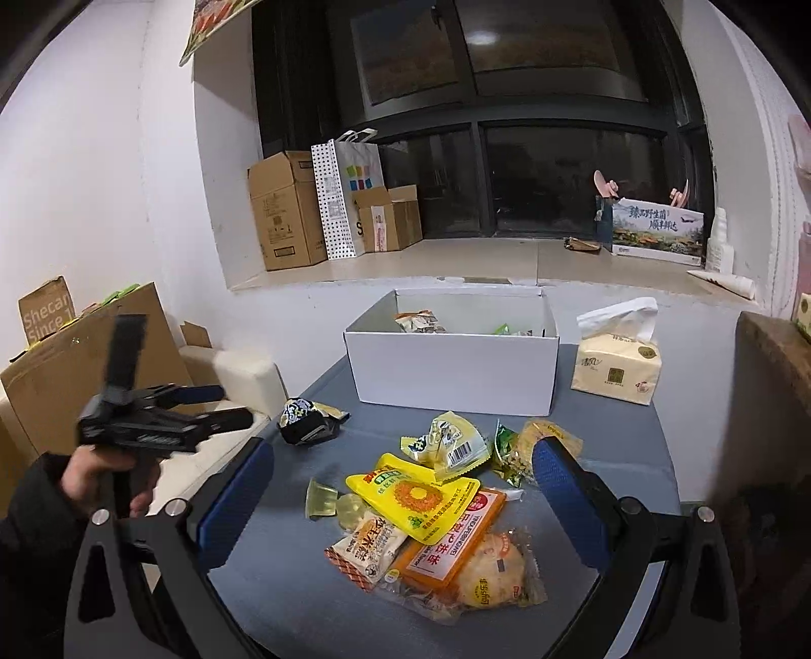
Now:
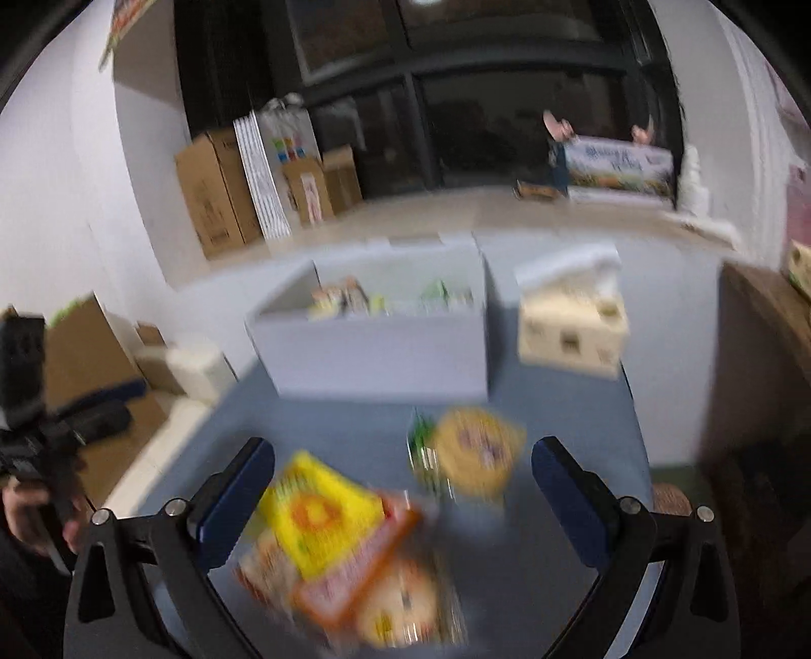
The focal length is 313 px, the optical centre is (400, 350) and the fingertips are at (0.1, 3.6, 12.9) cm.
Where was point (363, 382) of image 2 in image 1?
[445, 394]
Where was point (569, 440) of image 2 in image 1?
[613, 454]
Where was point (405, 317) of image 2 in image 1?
[489, 339]
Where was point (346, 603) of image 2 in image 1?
[452, 569]
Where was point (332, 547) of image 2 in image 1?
[437, 523]
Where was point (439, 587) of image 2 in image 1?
[524, 559]
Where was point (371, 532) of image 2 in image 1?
[469, 512]
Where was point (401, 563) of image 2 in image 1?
[494, 538]
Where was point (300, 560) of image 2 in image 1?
[411, 534]
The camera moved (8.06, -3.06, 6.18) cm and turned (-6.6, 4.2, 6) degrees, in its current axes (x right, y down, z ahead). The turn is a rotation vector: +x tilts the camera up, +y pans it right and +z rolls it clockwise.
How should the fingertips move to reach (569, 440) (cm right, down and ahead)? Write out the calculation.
In image 1: (613, 454)
Lens distortion: too large to triangulate
Depth ≈ 26.9 cm
Right of the camera ≈ 16.9 cm
Down from the camera ≈ 9.0 cm
From the fingertips = (right, down, depth) - fingertips = (16.9, 9.0, 26.9) - (0.1, 3.6, 12.9) = (16.8, 5.4, 14.0) cm
Between the fingers? no
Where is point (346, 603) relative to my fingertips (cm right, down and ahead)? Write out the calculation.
In image 1: (452, 569)
Lens distortion: too large to triangulate
Depth ≈ 16.1 cm
Right of the camera ≈ -3.7 cm
Down from the camera ≈ 17.5 cm
From the fingertips = (right, down, depth) - fingertips = (-3.7, 17.5, 16.1) - (0.1, 3.6, 12.9) = (-3.8, 13.9, 3.2) cm
Between the fingers? no
